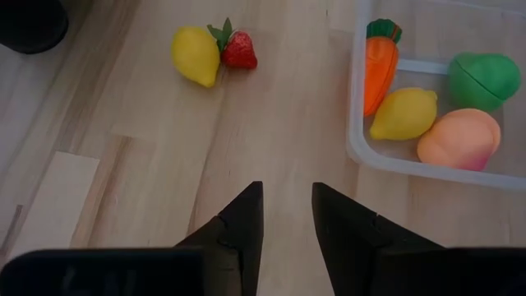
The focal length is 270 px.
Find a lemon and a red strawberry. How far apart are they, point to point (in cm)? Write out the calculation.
Lemon: at (194, 46), depth ≈ 23.2 cm
Red strawberry: at (236, 48), depth ≈ 24.7 cm
Difference in the image plane ≈ 3.5 cm
Depth difference = 24.7 − 23.2 = 1.5 cm
Total distance = √(difference in the image plane² + depth difference²) = √(3.5² + 1.5²) = 3.8 cm
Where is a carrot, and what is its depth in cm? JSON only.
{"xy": [384, 31], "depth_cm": 24.1}
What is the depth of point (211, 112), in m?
0.259
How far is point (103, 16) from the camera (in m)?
0.281
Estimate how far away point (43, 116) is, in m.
0.249
